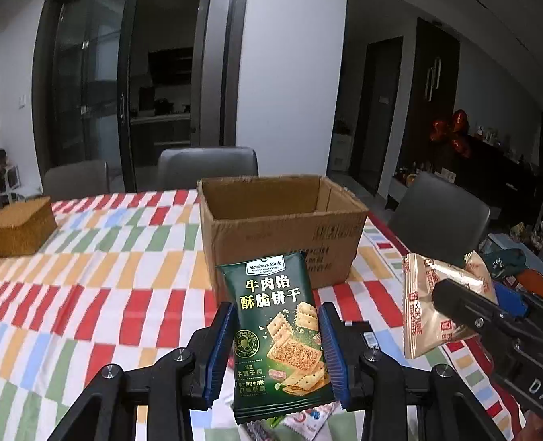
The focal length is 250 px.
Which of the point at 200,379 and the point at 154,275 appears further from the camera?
the point at 154,275

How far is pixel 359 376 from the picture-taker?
0.215 feet

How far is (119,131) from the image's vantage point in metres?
1.350

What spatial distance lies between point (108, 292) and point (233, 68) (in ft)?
4.339

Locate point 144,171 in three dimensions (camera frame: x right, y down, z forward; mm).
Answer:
(-1782, -724, 3134)

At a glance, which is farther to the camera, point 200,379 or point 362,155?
point 362,155

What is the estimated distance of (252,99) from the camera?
1.320 m

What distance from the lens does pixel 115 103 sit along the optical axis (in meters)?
1.279

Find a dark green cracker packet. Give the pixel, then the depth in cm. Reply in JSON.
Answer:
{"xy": [279, 335], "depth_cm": 10.8}

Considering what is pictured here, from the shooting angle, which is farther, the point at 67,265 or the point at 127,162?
the point at 127,162

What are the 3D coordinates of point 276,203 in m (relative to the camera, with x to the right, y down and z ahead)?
(0.010, -0.032, 0.461)

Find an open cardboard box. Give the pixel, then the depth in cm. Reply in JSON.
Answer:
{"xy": [279, 222], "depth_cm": 30.6}

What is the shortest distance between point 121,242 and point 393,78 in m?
3.257

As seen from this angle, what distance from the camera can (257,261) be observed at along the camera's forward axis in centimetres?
13.0

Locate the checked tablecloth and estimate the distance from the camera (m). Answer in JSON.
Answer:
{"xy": [78, 294], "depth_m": 0.330}

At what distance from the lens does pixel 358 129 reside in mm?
3334

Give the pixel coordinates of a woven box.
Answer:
(22, 230)

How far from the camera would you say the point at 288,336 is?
0.351ft

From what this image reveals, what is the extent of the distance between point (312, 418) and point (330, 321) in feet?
0.656

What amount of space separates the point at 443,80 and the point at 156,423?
3.099 meters

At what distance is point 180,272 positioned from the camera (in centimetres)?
41.6
